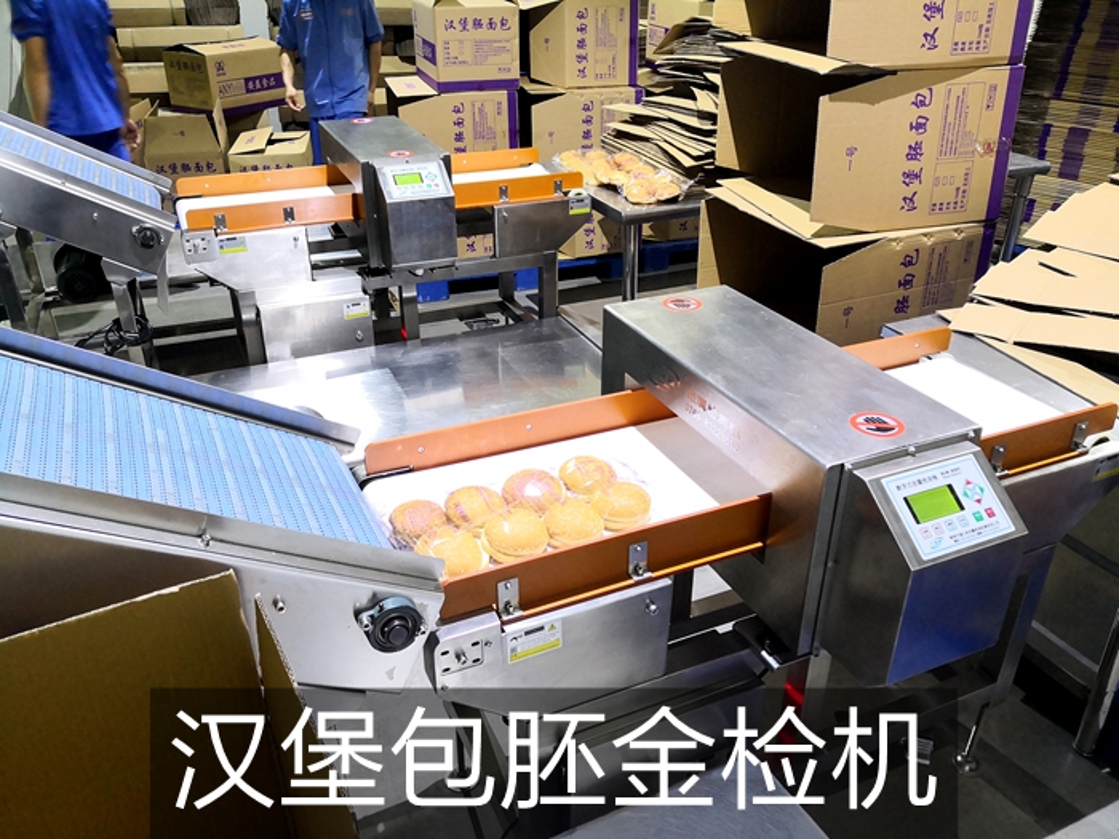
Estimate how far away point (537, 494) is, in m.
1.417
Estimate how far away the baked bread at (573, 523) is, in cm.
135.7
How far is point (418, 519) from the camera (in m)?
1.338
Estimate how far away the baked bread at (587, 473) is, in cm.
148.7
